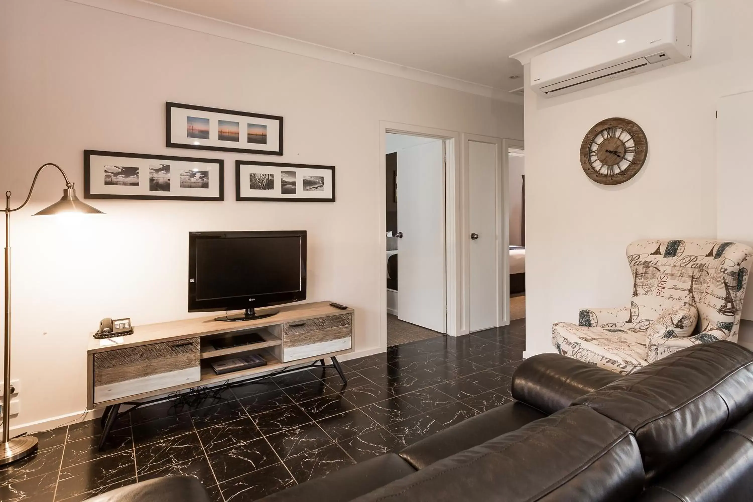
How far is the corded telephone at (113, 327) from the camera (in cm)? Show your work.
Edge pixels: (93, 336), (133, 331)
Real span across the view: about 24.2 cm
Span in the image = sqrt((133 - 93)^2 + (336 - 331)^2) = 40 px
Focal length: about 440 px
Distance = focal length * real span / span in the image = 440 * 24.2 / 40 = 266.2 cm
